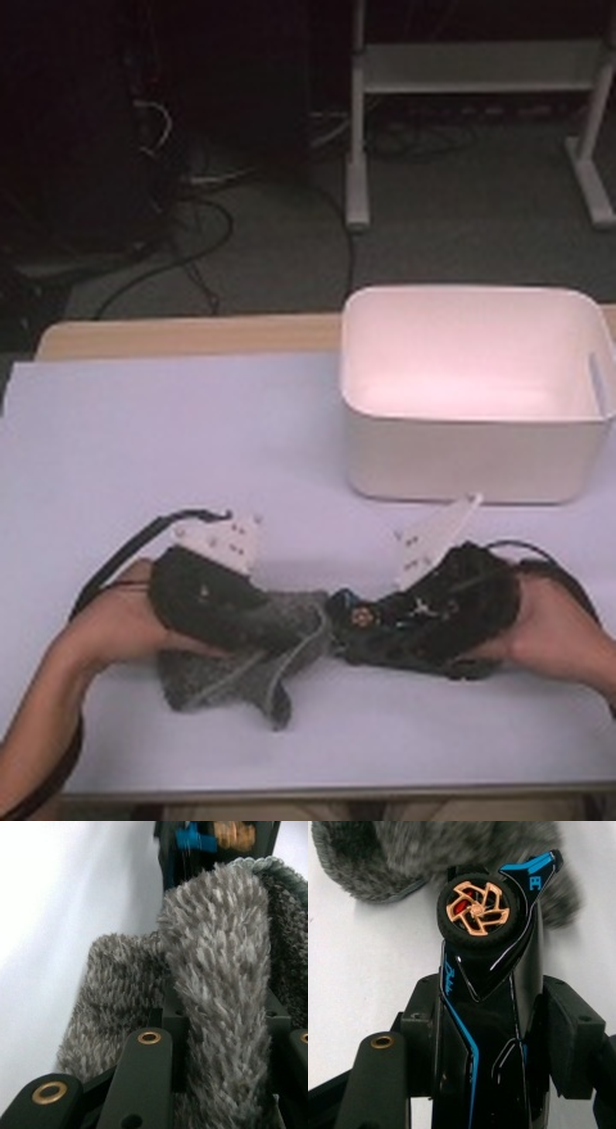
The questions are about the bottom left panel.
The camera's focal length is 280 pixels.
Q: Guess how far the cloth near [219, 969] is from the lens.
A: 7.4 cm
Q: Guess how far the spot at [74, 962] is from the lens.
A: 15.4 cm
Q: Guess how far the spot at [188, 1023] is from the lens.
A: 7.8 cm
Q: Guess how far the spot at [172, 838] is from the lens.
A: 13.2 cm
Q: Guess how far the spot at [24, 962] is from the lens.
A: 15.2 cm
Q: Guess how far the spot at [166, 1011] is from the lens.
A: 8.2 cm
